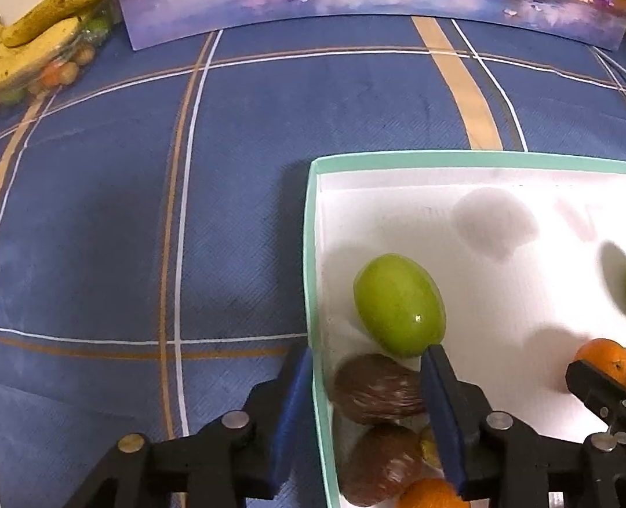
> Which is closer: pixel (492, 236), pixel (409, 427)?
pixel (409, 427)
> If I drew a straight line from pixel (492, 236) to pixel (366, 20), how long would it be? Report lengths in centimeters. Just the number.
24.8
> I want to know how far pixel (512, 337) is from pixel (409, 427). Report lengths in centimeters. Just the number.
7.9
